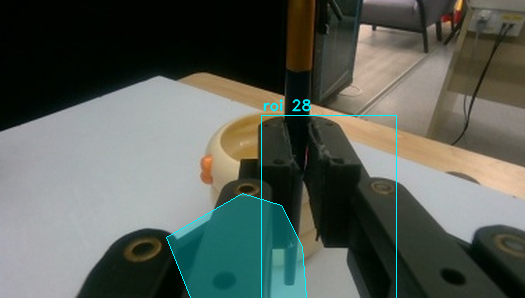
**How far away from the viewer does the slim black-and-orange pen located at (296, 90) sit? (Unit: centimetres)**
10.0 centimeters.

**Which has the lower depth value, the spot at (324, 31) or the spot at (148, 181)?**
The spot at (148, 181).

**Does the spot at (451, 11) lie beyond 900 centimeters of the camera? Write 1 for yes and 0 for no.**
0

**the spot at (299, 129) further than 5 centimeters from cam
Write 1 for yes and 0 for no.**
1

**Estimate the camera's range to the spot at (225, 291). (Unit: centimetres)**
4.8 centimeters.

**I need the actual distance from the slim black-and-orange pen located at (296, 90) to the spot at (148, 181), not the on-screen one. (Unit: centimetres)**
28.7 centimeters.

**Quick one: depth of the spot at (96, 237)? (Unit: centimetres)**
28.0 centimeters.

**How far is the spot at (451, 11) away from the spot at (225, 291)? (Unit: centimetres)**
437.5 centimeters.

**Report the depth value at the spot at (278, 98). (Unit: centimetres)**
55.7 centimeters.

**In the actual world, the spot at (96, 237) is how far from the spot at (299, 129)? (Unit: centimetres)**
25.6 centimeters.

